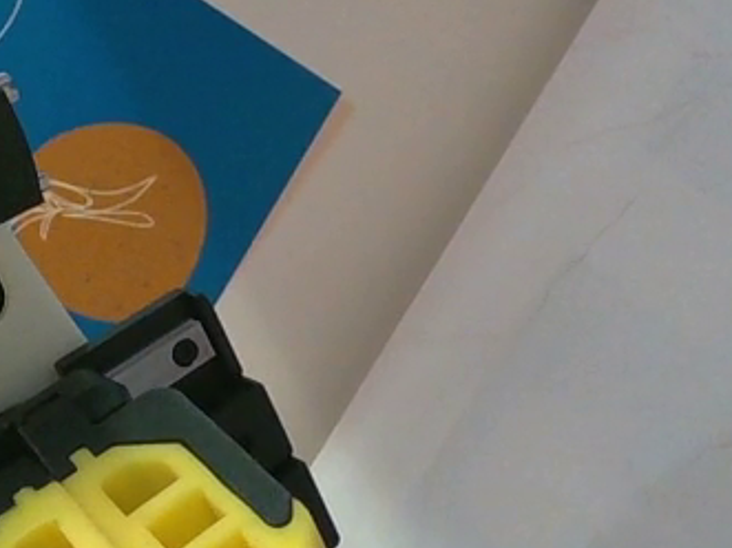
Estimate, in the real 3D scene, the distance from the point at (730, 460) to the point at (633, 372). Answer in m.
Around 0.08 m
Does the point at (195, 113) appear deeper in the image than the point at (730, 460)?
Yes
At what distance from the camera does the point at (715, 213) appear? Answer in m.
Around 0.46 m
Which is farther from the spot the photo was taken from, the point at (715, 390) or the point at (377, 527)?
The point at (377, 527)
The point at (604, 487) is how far from the camera? Answer in m.
Around 0.41 m
Please compute the straight-line distance between the point at (715, 390) and the point at (377, 527). Answer in m.
Around 0.25 m
Looking at this photo, what's the depth of the point at (633, 372)? Answer in m.
Around 0.44 m
